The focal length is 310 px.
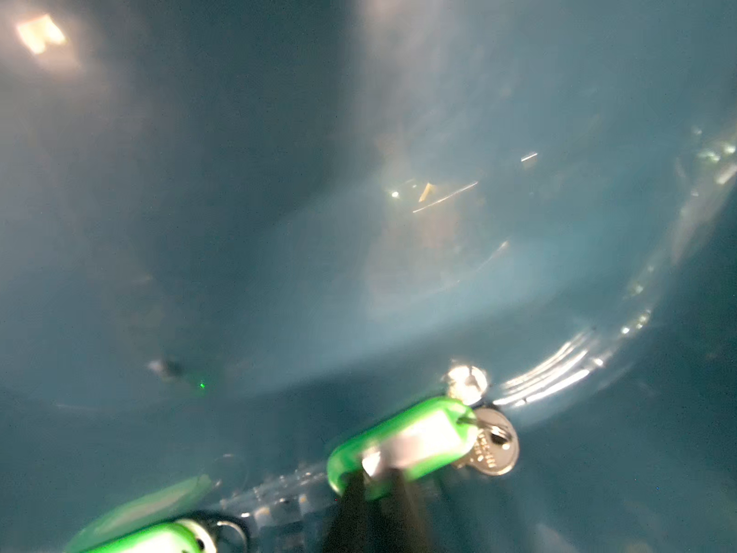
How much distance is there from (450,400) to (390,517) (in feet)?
0.115

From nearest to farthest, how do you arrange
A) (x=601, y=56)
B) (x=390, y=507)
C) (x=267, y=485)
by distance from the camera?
(x=601, y=56) → (x=390, y=507) → (x=267, y=485)

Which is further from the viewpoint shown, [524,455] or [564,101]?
[524,455]

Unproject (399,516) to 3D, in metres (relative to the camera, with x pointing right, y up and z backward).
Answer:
(0.007, -0.053, -0.070)

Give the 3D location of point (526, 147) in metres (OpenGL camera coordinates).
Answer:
(0.031, 0.023, -0.060)

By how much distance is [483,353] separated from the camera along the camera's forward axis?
9.2cm

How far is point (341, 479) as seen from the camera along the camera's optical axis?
0.101 meters

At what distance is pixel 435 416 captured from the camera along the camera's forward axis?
9.3cm

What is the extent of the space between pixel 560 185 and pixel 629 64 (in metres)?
0.021

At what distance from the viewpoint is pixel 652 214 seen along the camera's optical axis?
0.068 metres

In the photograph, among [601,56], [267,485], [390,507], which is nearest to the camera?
[601,56]

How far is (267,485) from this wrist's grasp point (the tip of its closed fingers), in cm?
3.8

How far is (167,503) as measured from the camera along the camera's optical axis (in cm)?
9.8

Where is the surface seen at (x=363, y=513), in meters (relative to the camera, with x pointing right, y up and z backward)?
(-0.001, -0.055, -0.075)

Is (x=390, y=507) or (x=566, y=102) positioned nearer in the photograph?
(x=566, y=102)

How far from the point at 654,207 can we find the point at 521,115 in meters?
0.039

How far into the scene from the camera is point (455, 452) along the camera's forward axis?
0.091m

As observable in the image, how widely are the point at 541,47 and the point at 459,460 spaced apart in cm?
10.5

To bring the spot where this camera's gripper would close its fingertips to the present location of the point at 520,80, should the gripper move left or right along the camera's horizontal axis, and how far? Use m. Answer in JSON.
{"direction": "right", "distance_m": 0.024}

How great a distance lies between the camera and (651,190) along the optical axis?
0.065m

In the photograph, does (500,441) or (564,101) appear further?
(500,441)

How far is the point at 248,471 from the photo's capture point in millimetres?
98

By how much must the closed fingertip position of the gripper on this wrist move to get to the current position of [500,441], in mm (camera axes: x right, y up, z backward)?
(38, 6, -1)

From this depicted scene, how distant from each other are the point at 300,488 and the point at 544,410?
8.2cm

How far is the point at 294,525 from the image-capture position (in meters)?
0.098
